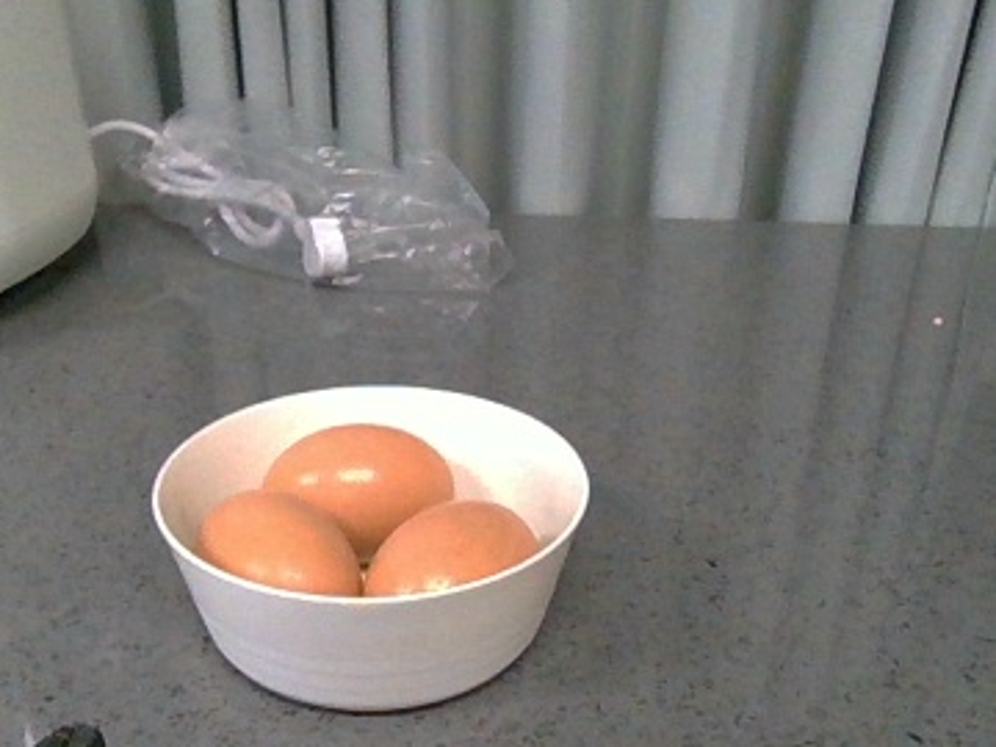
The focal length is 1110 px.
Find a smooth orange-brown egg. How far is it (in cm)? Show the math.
Position in the image: (455, 543)
Edges: (368, 568), (524, 523)
Size in pixels = √((524 - 368)² + (568 - 523)²) = 162 px
Actual size ≈ 4.4 cm
Depth = focal length × actual size / size in pixels = 1110 × 4.4 / 162 = 30.1 cm
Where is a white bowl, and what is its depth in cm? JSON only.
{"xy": [344, 654], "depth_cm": 27.1}
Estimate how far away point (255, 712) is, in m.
0.293
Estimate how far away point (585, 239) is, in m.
0.665
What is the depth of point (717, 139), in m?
0.694
